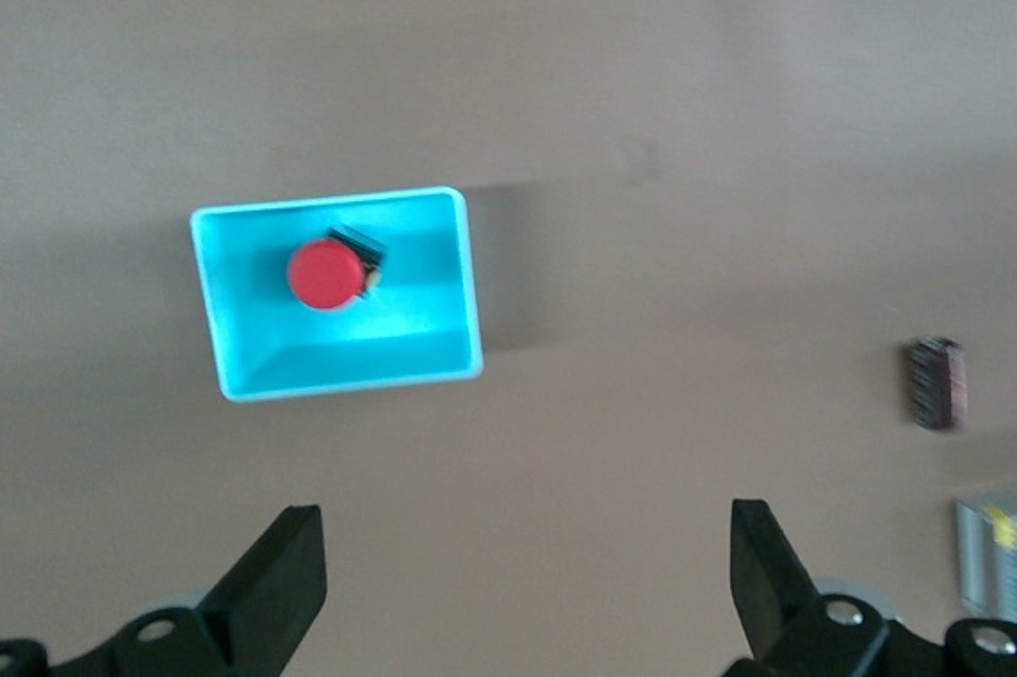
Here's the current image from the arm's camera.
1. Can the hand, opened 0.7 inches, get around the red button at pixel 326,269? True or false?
False.
